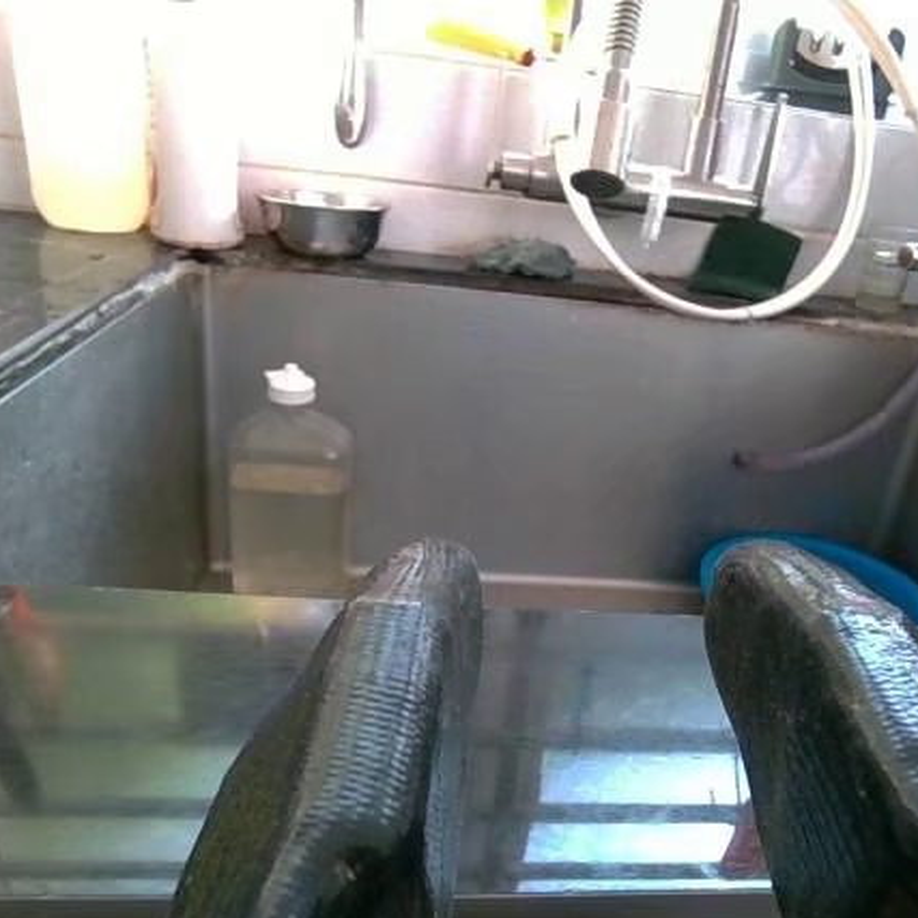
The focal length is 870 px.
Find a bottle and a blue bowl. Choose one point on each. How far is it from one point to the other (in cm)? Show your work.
Bottle: pixel (293, 452), depth ~ 54.1 cm
Blue bowl: pixel (876, 568), depth ~ 62.6 cm
Gap across the image ~ 40.4 cm
Depth gap = 62.6 - 54.1 = 8.5 cm
Straight-line distance = sqrt(gap across the image**2 + depth gap**2) = sqrt(40.4**2 + 8.5**2) = 41.3 cm
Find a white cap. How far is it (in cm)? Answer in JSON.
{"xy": [287, 385], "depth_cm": 52.2}
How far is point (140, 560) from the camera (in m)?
0.445
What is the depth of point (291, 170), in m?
0.582
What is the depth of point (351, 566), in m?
0.623
